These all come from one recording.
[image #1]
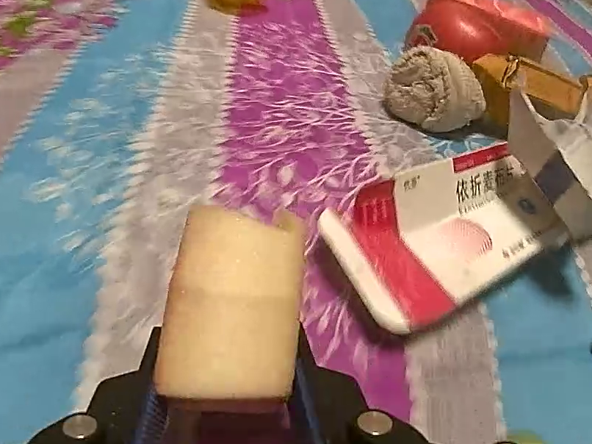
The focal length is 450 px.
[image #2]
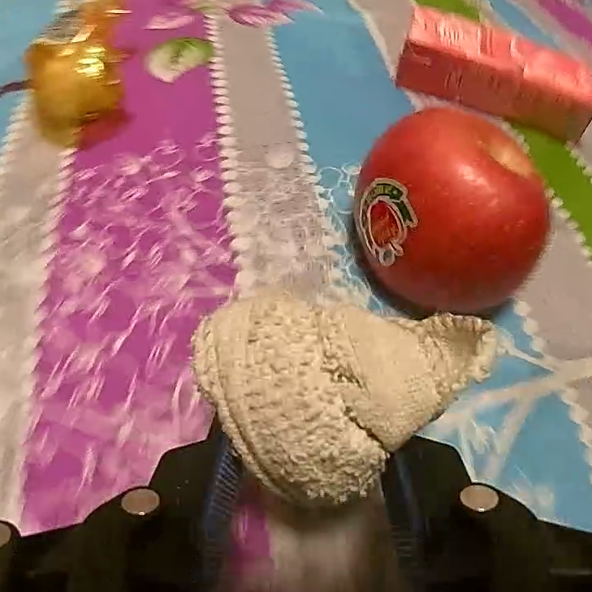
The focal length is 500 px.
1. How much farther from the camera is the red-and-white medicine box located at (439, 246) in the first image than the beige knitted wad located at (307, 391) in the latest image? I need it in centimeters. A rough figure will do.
8 cm
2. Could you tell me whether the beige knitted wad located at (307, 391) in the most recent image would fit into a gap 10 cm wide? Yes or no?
Yes
